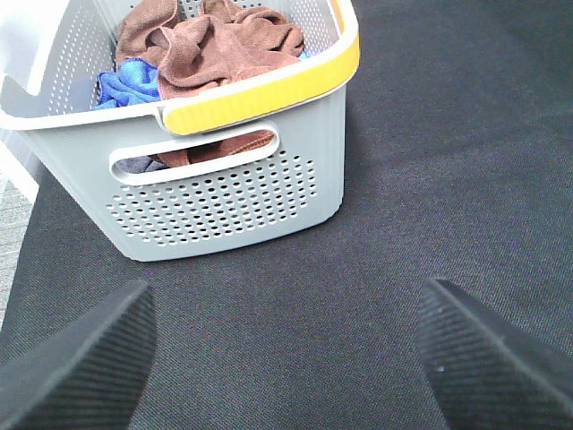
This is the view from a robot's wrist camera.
forward reach from the jaw tips to the blue cloth @ x=125, y=84:
396 millimetres.
end effector to the grey basket @ x=224, y=205 axial:
245 millimetres.
the reddish-brown towel @ x=220, y=49 gripper-relative location:
Left 67 millimetres, then up 48 millimetres, then forward 427 millimetres.
hand lateral shift for the blue cloth @ x=125, y=84:
Left 168 millimetres.
TCP lateral offset to the grey basket @ x=224, y=205:
Left 48 millimetres.
